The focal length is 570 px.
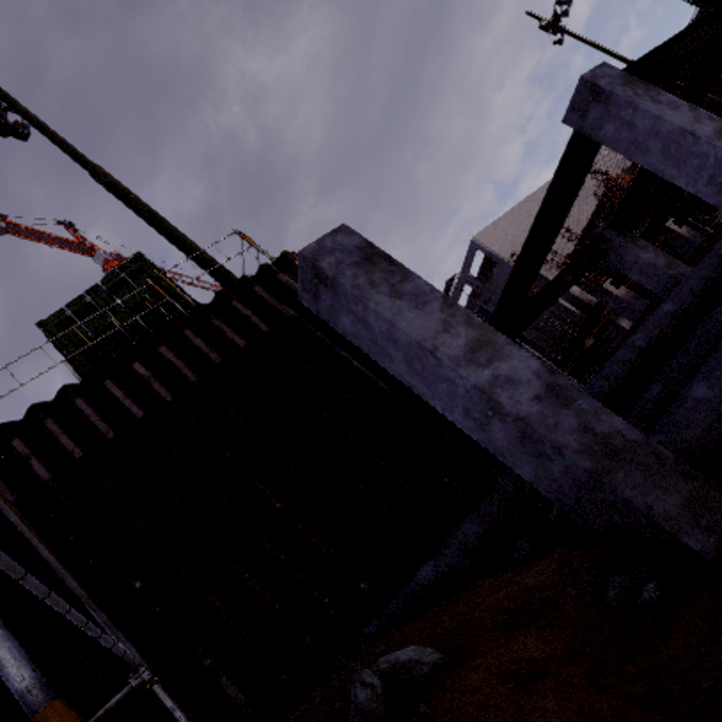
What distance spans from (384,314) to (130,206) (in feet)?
32.7

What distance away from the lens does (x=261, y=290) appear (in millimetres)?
10081

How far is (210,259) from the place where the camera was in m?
11.9

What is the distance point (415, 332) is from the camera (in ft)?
15.9

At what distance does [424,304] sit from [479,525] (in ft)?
10.9

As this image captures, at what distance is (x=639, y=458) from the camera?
431 cm

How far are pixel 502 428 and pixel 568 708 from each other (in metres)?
2.10

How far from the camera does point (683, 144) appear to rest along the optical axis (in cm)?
748

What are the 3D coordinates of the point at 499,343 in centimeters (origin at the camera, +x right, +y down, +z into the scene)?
(117, -14, 489)

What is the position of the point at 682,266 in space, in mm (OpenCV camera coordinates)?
(7477, -2128, 13861)

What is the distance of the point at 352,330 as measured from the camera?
5412 millimetres

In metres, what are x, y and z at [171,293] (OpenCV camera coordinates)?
(-3.67, -1.28, 11.16)

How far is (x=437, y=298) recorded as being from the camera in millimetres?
5138

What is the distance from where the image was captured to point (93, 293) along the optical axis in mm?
11111

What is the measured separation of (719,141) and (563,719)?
6.98m

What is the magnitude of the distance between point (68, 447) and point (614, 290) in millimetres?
18750

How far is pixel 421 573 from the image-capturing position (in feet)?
21.6

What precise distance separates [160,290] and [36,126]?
714 cm
